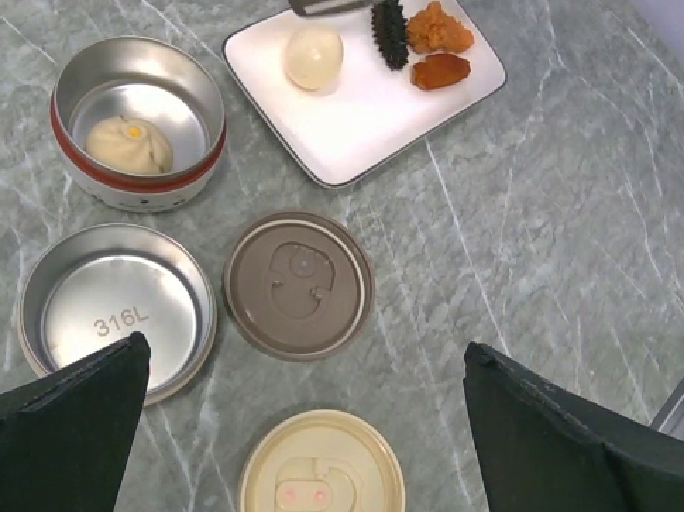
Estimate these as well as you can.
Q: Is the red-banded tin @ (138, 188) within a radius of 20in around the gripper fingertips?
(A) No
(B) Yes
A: B
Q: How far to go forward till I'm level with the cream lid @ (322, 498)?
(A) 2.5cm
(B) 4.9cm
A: B
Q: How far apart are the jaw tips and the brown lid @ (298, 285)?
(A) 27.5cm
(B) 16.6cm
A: A
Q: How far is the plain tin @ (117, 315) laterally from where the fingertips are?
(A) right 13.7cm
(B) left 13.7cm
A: B
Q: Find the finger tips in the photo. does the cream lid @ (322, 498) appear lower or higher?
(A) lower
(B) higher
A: A
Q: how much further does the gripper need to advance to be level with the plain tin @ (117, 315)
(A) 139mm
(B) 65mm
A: A
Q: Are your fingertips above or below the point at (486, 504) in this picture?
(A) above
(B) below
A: A
